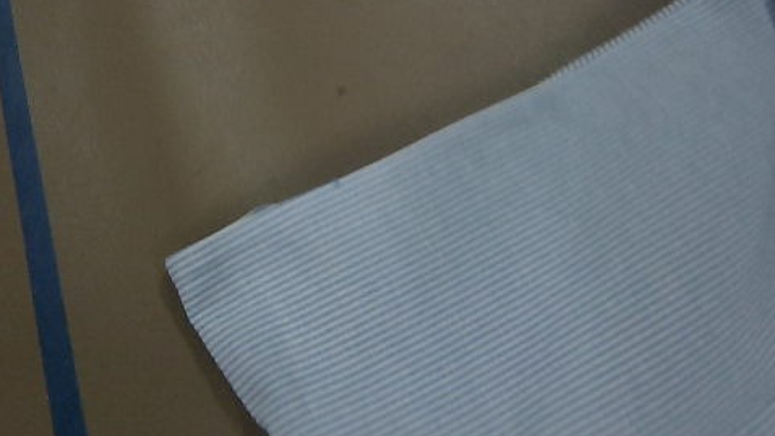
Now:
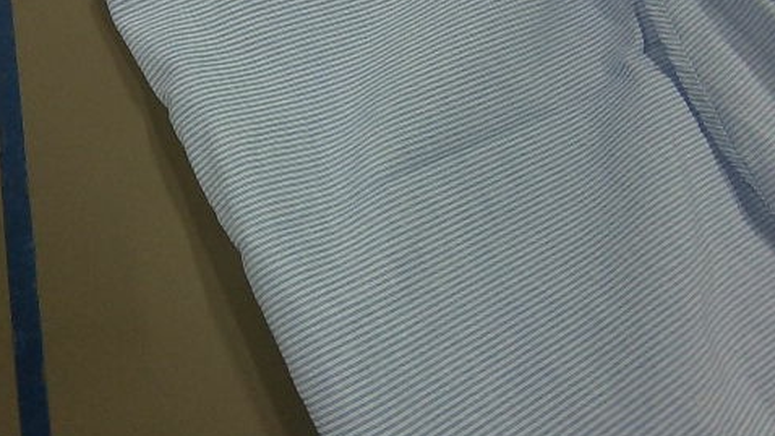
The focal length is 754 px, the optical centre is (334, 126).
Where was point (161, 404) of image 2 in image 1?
out of view
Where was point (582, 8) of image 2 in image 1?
out of view
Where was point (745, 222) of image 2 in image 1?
out of view
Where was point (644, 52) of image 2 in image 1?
out of view
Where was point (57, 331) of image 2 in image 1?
out of view
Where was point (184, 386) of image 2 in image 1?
out of view
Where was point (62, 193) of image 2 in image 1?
out of view
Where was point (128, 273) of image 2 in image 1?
out of view
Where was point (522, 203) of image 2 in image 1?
out of view
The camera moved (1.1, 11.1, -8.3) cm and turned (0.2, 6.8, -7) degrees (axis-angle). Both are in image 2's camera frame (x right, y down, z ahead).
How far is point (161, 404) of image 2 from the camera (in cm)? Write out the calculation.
Match in image 1: out of view, so can't triangulate
Depth by eye ~ 27.3 cm
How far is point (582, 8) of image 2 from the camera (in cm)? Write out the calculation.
Match in image 1: out of view, so can't triangulate
Depth by eye ~ 36.9 cm
